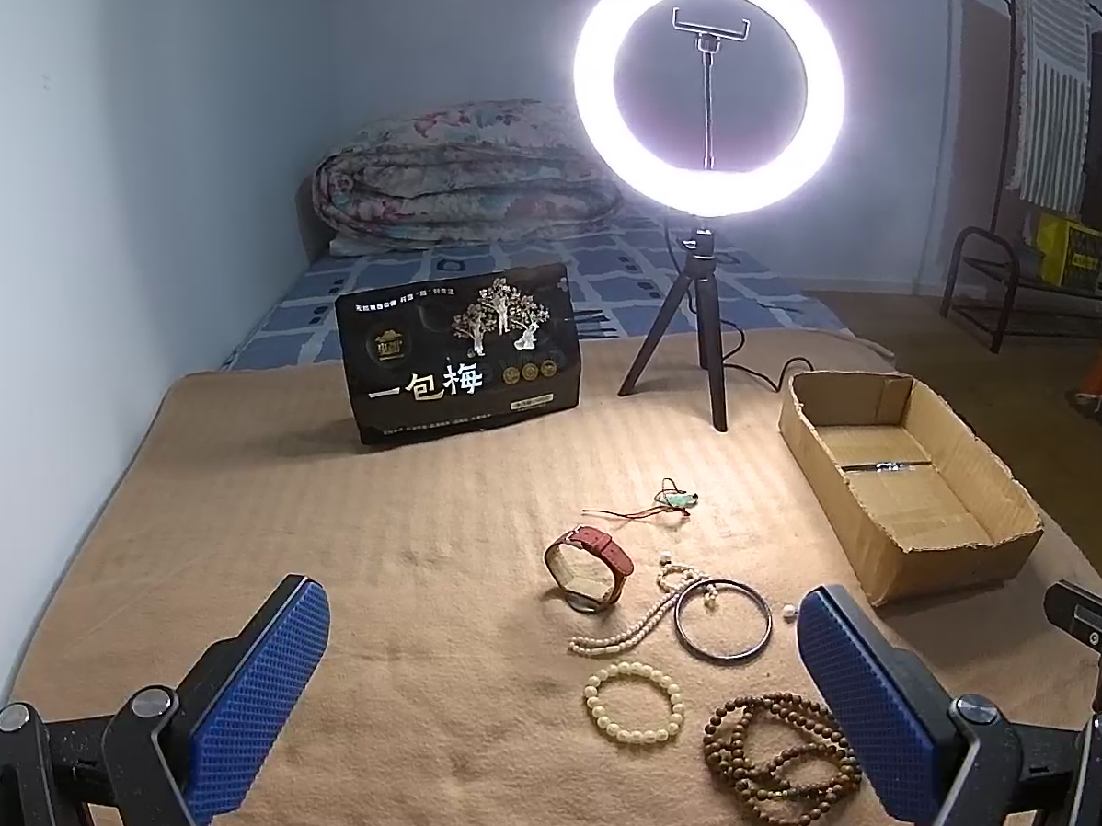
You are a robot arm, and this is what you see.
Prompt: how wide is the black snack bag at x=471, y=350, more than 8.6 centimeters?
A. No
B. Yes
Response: B

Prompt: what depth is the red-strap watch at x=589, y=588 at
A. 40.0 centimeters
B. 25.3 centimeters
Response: A

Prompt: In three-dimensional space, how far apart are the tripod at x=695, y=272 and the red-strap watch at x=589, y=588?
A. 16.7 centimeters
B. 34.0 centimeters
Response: B

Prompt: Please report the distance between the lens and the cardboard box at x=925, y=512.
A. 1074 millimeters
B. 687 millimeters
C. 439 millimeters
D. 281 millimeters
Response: C

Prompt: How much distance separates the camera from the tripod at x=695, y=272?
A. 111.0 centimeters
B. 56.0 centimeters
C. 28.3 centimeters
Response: B

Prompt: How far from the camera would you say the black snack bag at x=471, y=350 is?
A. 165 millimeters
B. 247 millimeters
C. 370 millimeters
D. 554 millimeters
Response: D

